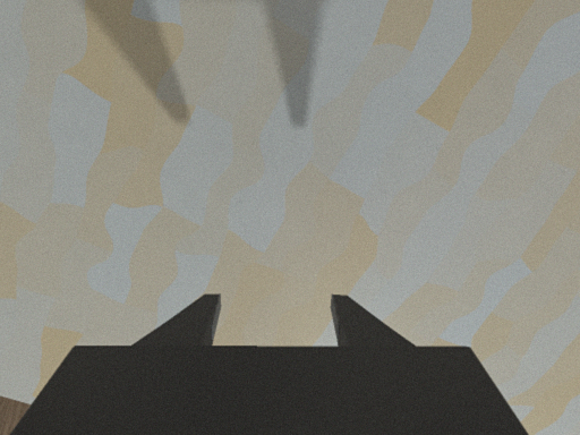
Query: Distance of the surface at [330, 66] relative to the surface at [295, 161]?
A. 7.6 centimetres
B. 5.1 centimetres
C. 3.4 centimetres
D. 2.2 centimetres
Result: B
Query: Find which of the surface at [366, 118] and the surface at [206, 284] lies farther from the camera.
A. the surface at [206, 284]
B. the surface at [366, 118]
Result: A
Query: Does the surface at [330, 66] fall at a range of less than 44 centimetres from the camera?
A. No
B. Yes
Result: B
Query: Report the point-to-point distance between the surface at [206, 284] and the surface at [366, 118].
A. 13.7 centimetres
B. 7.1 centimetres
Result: A
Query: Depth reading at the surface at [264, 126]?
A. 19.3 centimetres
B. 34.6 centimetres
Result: A
